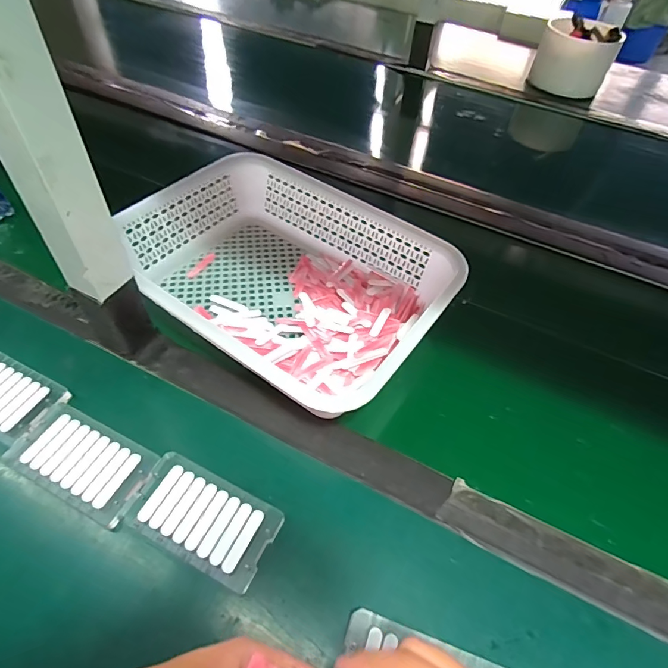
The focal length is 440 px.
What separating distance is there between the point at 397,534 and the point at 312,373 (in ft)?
0.570

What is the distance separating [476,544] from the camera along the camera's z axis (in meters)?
0.373

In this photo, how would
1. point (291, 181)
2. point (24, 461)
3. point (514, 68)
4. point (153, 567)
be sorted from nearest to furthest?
point (153, 567) → point (24, 461) → point (291, 181) → point (514, 68)

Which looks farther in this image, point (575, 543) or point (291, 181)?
point (291, 181)

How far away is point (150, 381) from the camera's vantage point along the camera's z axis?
45.4 cm

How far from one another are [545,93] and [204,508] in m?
1.114

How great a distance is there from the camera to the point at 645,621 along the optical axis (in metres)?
0.348

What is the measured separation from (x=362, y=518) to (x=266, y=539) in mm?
85

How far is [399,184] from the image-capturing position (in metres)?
0.717

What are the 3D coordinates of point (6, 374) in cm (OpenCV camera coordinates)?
(-32.6, 4.1, 43.6)

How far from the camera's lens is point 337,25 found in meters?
1.469

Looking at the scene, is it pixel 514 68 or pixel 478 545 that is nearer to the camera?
pixel 478 545

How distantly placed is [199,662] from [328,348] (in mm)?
295

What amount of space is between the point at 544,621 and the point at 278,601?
0.209 m

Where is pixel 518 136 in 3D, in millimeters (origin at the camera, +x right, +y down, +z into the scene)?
(464, -497, 1104)

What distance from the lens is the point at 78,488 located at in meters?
0.375

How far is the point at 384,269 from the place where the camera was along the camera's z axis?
1.837 ft

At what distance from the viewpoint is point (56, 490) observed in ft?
1.233

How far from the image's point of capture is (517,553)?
1.239 feet

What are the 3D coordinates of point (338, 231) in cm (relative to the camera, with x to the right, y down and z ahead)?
(0.6, -13.5, 57.8)

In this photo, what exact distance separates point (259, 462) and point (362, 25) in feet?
5.197

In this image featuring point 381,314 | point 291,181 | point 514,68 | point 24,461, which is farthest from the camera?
point 514,68
